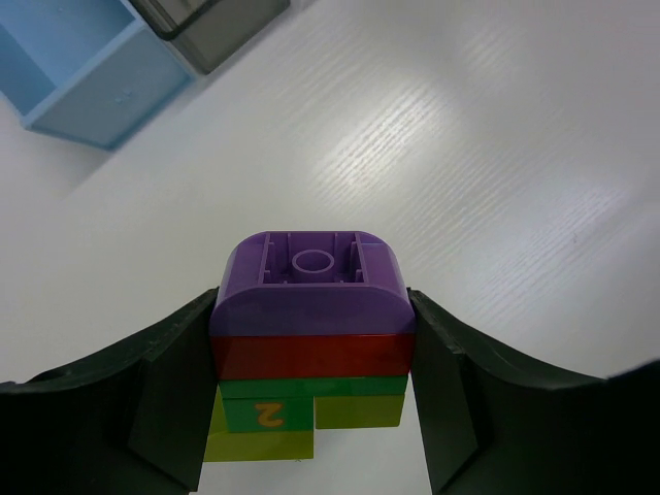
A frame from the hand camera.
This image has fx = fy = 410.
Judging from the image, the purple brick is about 5.5 cm long.
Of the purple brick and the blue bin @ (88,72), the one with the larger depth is the blue bin.
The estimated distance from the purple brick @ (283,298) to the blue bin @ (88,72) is 15.0 cm.
